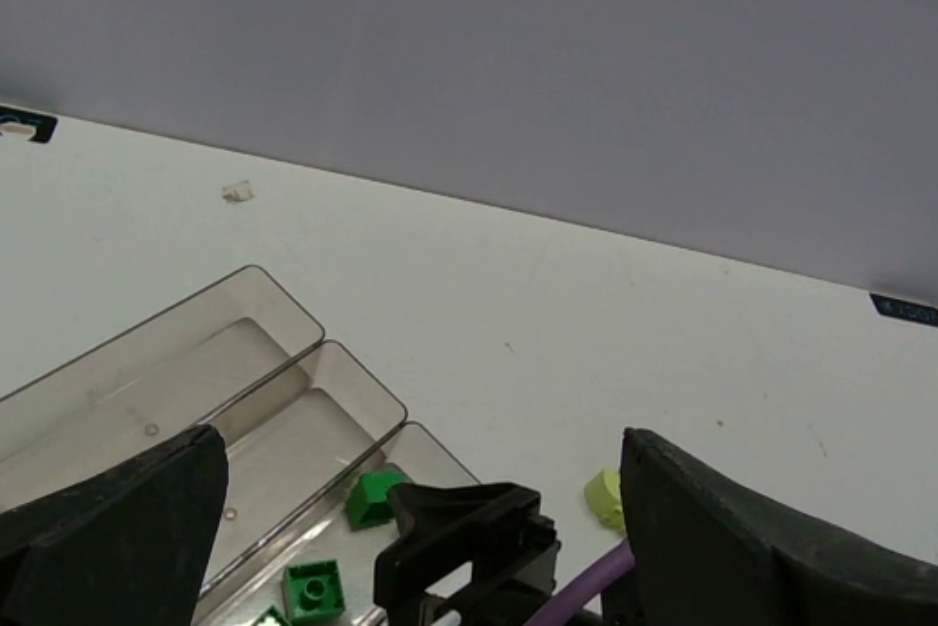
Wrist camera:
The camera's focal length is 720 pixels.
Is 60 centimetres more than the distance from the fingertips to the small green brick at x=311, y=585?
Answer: Yes
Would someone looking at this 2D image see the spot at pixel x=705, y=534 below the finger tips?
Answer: Yes
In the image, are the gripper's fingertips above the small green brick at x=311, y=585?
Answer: Yes
